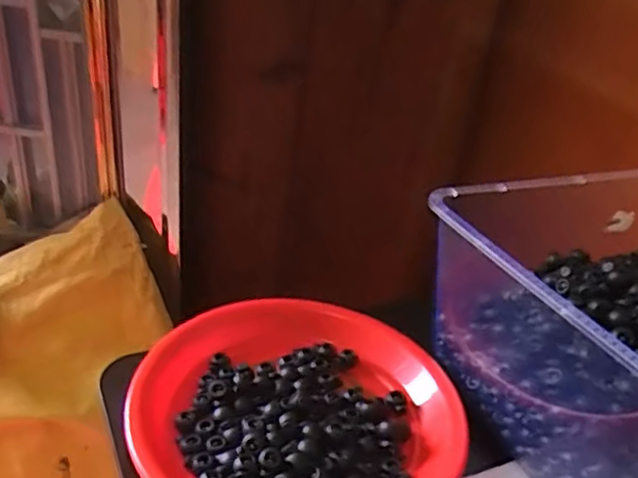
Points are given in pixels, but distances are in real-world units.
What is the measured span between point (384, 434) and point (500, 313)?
139 mm

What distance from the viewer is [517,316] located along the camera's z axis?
1.628ft

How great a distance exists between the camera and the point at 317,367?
494 mm

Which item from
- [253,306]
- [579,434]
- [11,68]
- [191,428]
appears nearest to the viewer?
[579,434]

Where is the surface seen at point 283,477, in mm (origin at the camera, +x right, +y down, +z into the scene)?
(-22, 147, 393)

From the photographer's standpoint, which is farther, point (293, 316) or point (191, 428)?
point (293, 316)

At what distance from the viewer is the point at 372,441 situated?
438 mm

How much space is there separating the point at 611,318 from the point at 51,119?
2.446 feet

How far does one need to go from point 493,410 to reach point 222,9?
0.580 m

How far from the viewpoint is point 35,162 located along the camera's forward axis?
96.2 cm

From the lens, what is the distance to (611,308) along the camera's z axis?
0.457 meters

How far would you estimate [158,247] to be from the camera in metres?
0.838

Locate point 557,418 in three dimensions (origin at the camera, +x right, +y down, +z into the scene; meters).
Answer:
(0.149, 0.113, 0.405)

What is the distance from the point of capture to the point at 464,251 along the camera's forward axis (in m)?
0.613

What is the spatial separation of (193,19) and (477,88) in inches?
23.05

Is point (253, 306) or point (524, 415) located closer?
point (524, 415)

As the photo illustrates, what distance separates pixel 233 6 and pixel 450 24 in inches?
11.72

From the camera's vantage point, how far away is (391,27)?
2.879 feet

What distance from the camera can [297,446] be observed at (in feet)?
1.342

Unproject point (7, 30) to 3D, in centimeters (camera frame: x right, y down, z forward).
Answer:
(-35.7, -23.7, 74.3)

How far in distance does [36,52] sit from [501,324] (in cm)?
59.7

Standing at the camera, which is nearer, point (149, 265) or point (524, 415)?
point (524, 415)

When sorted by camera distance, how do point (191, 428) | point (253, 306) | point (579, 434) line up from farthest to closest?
point (253, 306) > point (191, 428) > point (579, 434)
